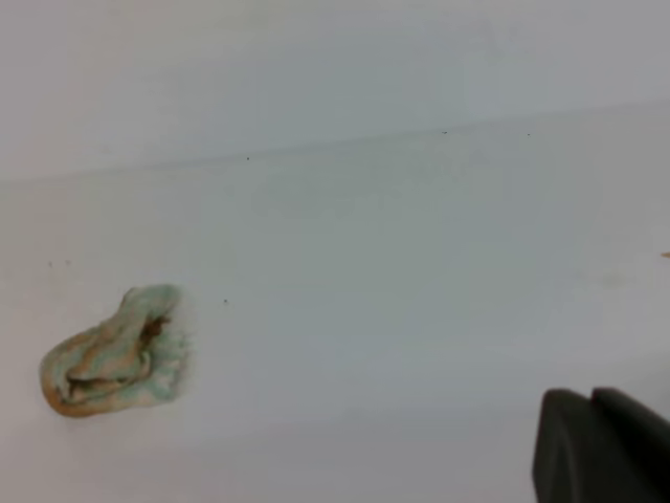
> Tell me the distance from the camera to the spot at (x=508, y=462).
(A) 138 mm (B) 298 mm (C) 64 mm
B
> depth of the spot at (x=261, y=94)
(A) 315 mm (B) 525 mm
B
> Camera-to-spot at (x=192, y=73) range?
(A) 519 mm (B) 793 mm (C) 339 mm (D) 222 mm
A
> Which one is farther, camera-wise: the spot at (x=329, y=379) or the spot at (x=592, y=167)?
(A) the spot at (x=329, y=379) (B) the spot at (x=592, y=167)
B
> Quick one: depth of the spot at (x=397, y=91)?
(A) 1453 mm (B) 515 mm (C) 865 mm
B
